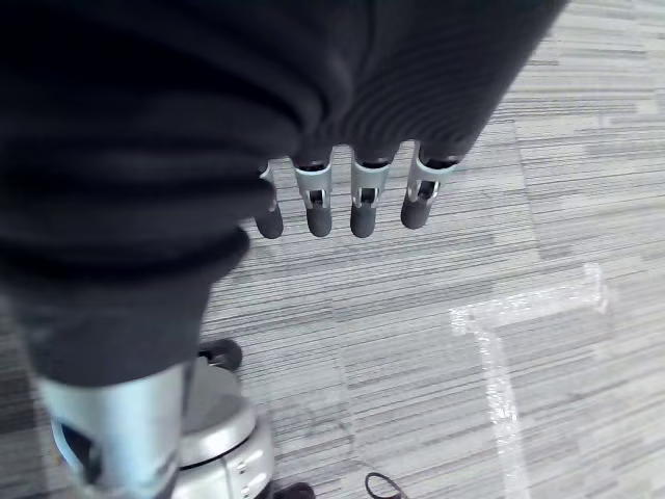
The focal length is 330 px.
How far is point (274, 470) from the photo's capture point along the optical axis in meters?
0.53

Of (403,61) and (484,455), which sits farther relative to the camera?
(484,455)

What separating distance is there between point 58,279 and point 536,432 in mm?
789

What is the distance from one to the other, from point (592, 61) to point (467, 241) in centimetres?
48.1

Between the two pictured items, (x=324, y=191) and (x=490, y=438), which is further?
(x=490, y=438)

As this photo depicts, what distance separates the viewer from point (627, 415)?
66.0 centimetres

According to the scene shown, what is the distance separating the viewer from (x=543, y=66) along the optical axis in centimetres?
65.5

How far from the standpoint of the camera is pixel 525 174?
2.104ft

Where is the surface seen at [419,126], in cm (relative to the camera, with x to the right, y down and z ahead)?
(2.7, -3.6, 8.7)

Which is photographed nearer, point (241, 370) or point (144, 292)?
point (144, 292)

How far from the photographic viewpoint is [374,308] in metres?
0.58

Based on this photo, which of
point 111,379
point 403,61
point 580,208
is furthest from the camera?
point 580,208

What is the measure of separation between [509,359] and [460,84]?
67.3 cm

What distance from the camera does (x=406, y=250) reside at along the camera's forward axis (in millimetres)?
591

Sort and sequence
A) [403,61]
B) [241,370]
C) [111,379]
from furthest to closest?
[241,370], [111,379], [403,61]

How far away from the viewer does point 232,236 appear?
8.0 centimetres

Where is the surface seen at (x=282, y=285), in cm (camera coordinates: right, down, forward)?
(-5.9, 3.4, 54.4)

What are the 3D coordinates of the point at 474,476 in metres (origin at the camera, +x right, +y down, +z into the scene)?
(0.282, 0.381, 0.596)

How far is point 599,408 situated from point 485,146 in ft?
1.84

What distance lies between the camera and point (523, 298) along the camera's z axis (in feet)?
2.07

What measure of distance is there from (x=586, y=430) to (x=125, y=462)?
82.3cm

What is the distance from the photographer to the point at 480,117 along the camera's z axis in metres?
0.09

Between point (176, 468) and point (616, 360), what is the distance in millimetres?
836
